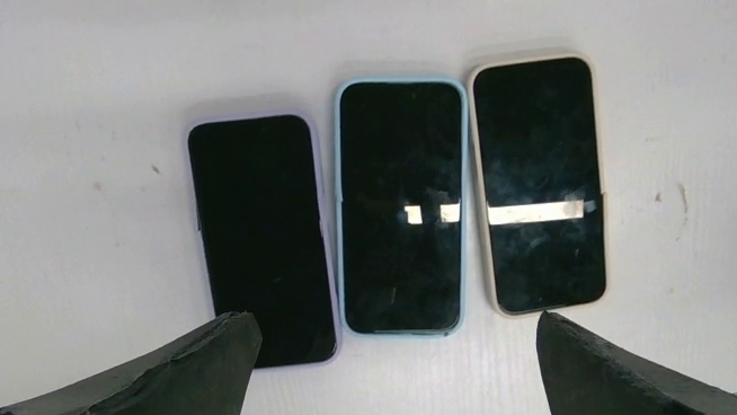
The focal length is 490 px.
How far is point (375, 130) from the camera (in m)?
0.275
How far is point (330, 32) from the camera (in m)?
0.273
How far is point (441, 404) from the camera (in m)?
0.313
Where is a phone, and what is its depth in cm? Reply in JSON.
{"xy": [400, 114], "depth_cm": 27.5}
